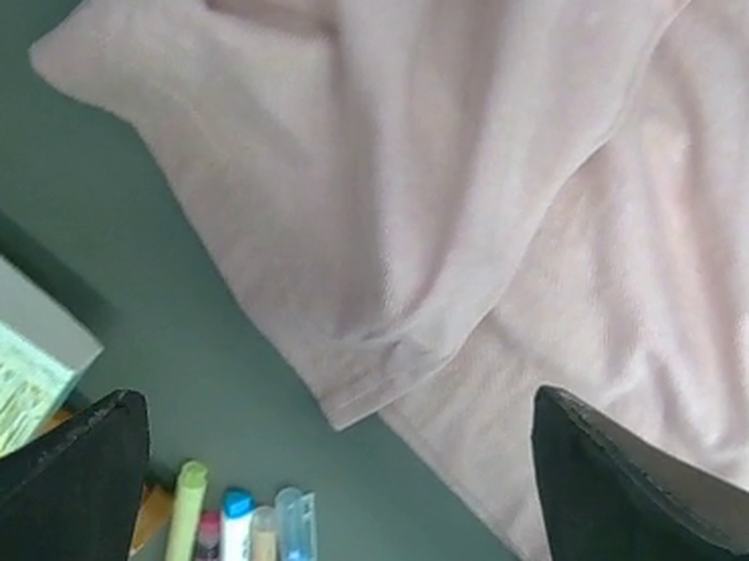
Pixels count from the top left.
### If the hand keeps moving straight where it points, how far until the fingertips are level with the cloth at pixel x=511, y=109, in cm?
Approximately 11.1 cm.

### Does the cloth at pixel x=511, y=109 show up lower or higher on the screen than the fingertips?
Higher.

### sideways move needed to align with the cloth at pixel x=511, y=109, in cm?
5.0 cm to the right.

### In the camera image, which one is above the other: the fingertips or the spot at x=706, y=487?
The fingertips.

